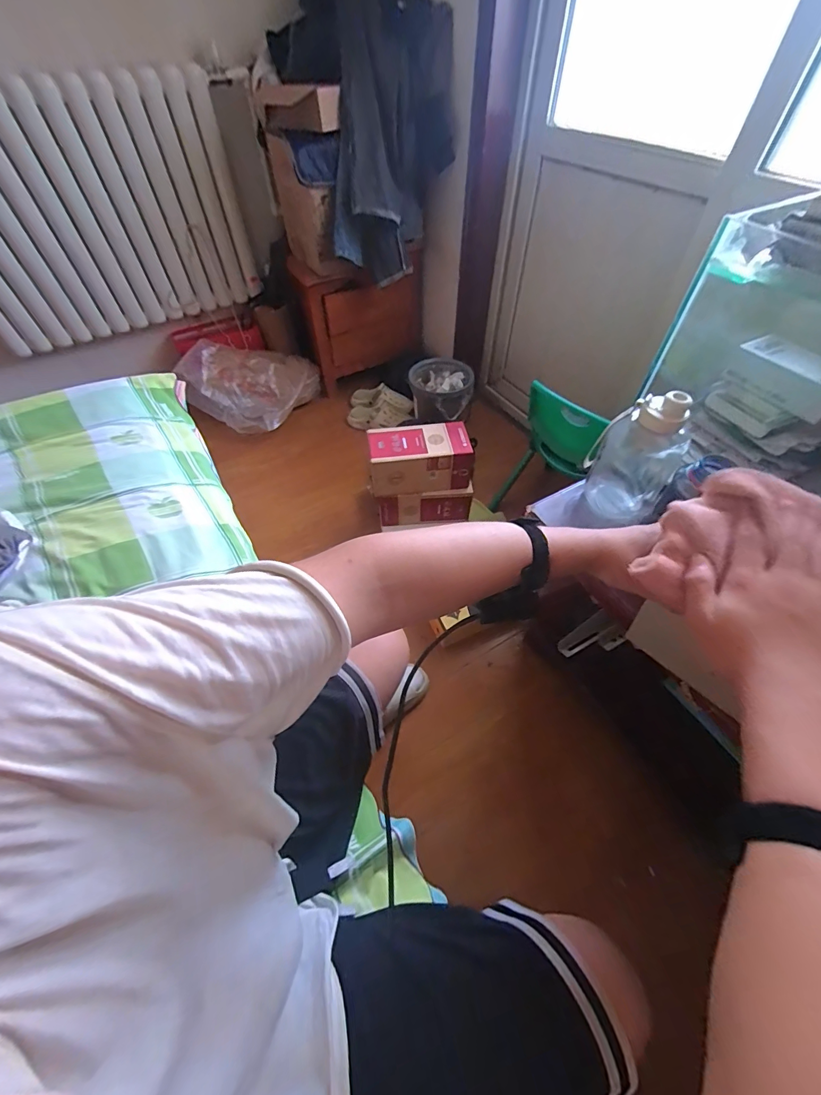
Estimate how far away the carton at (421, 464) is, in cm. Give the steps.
Edge pixels: (368, 464), (474, 454)
True size ~ 30.0 cm
Size in pixels = sqrt((474 - 368)**2 + (464 - 454)**2) = 106 px
Focal length ~ 410 px
Distance = focal length * true size / size in pixels = 410 * 30.0 / 106 = 116.0 cm
